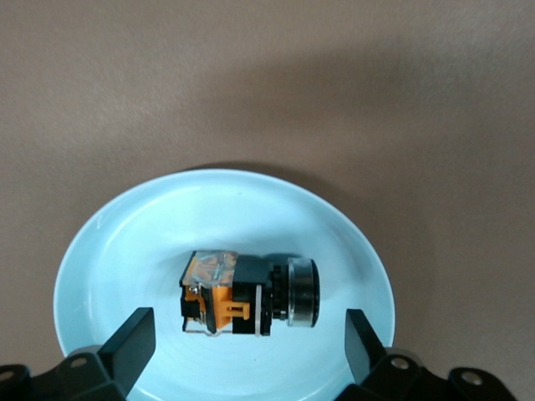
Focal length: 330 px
<question>how far r the fingers from the light blue plate at <125, 261></question>
<answer>77 millimetres.</answer>
